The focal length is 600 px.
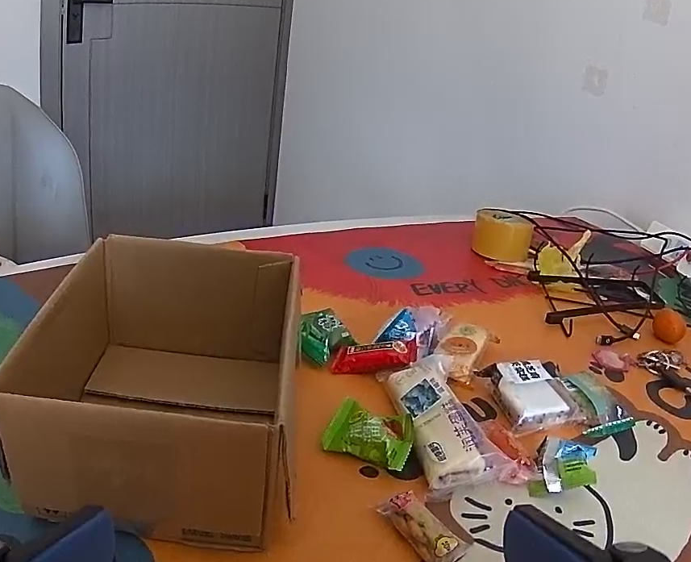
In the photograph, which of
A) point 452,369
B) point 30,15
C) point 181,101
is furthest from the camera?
point 181,101

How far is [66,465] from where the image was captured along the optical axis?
10.78 inches

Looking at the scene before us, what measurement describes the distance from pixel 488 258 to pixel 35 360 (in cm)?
59.7

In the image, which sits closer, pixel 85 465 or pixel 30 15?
pixel 85 465

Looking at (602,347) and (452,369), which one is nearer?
(452,369)

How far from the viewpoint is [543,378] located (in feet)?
1.552

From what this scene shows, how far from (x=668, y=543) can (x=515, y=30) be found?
113.1 centimetres

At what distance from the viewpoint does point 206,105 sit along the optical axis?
2.067 meters

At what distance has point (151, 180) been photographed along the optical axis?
82.00 inches

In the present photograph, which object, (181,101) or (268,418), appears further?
(181,101)

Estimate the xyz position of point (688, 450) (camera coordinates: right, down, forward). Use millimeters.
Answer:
(309, 139, 457)

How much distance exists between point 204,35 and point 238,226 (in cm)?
77.2

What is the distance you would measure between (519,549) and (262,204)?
230.7 centimetres

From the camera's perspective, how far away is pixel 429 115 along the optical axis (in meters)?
1.502

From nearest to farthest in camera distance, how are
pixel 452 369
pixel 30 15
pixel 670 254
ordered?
pixel 452 369
pixel 670 254
pixel 30 15

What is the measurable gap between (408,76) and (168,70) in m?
0.882

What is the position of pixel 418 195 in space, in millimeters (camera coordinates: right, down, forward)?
(195, -229, 1581)

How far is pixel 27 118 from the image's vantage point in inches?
37.31

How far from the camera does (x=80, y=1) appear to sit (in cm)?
167.1

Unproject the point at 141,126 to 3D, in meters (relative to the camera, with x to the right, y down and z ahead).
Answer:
(-0.702, -0.557, 1.979)

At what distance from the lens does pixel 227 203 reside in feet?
7.499

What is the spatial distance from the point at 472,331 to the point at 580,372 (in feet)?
0.403

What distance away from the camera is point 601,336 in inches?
24.02
